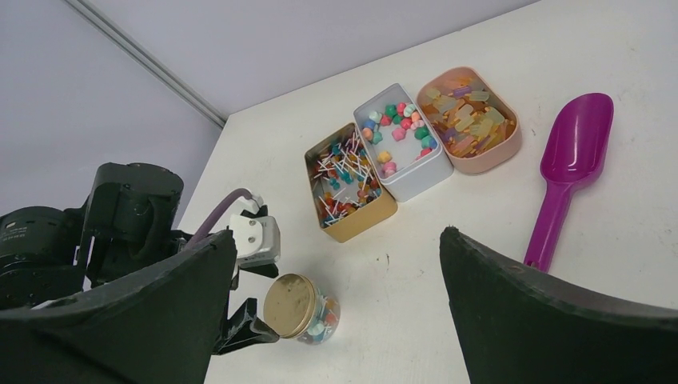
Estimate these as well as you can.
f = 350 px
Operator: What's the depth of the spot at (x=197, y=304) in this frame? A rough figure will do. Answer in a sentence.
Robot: That's 4 in.
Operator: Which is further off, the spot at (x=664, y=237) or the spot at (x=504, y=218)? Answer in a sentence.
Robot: I'd go with the spot at (x=504, y=218).
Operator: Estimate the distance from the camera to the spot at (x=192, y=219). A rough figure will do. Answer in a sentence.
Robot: I'd estimate 33 in.
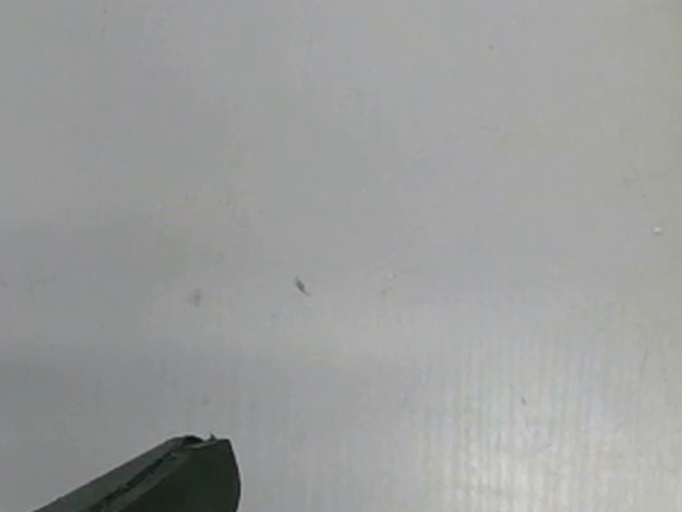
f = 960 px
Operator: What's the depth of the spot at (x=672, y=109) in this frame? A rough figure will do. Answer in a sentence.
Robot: That's 14 in.
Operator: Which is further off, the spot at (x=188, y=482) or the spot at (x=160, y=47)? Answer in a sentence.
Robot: I'd go with the spot at (x=160, y=47).
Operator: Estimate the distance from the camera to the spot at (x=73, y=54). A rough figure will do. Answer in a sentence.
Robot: I'd estimate 14 in.
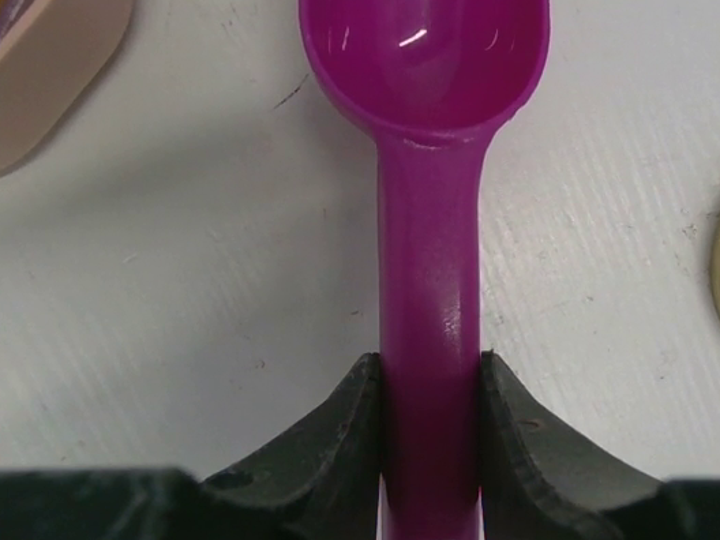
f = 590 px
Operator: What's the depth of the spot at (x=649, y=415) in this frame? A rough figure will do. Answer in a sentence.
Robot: That's 7 in.
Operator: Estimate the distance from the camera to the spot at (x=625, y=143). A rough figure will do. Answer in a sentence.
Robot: I'd estimate 7 in.
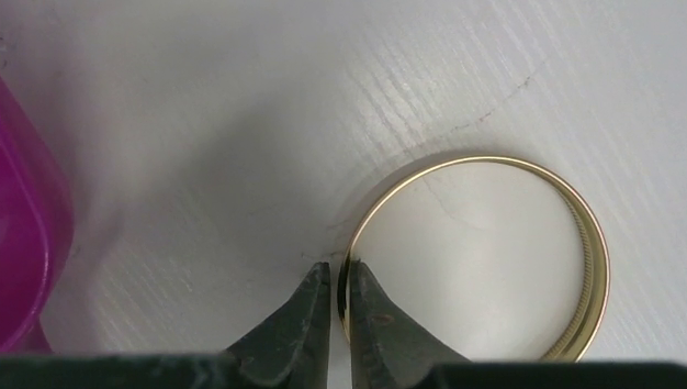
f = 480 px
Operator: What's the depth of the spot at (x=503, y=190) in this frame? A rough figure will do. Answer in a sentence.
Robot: That's 6 in.
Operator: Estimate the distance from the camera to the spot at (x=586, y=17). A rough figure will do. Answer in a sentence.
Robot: I'd estimate 6 in.
